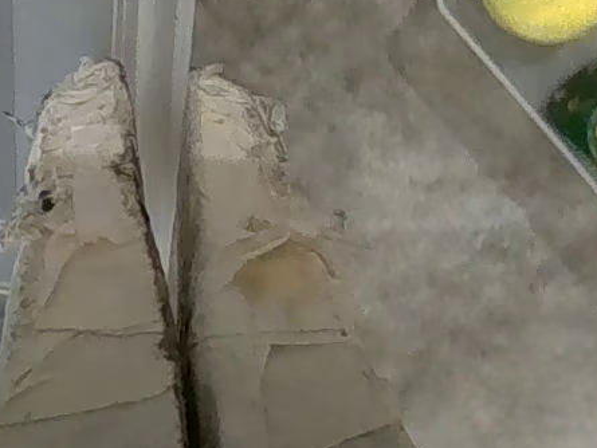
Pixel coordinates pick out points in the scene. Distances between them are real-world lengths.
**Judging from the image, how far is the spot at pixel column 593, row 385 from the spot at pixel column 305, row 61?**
0.261 m

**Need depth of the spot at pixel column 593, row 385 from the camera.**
0.580 m

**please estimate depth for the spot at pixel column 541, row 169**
0.533 m

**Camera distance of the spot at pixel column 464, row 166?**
0.531 m

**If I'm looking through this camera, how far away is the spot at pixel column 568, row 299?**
0.561 m

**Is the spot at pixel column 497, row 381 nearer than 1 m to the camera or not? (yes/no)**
Yes

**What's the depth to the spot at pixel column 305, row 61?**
0.506 m

